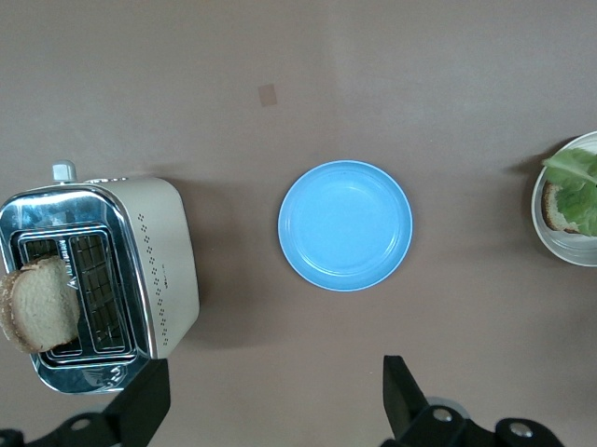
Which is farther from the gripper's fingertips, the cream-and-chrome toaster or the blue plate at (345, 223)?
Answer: The blue plate
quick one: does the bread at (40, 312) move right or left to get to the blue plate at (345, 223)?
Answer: Right
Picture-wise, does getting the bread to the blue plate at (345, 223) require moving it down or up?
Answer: Up
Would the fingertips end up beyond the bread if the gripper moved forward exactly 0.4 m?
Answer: Yes
